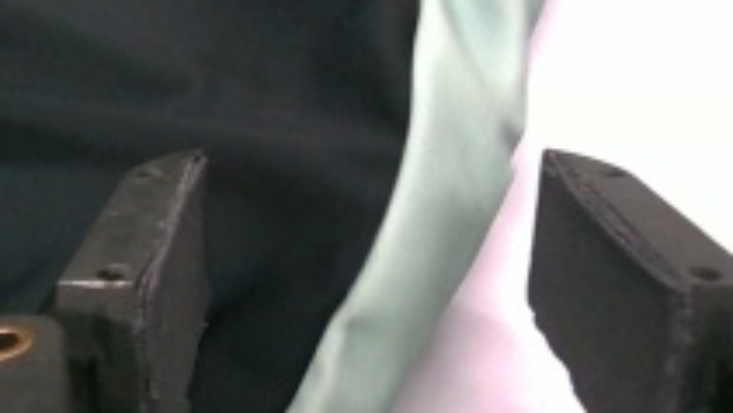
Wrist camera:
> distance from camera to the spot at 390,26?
About 16 cm.
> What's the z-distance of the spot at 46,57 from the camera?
16 cm.
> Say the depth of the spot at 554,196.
Around 9 cm.
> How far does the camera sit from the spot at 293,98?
16 cm, roughly.
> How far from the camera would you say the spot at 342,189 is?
About 14 cm.
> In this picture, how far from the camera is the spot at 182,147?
Looks like 16 cm.
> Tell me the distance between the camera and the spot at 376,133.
About 16 cm.
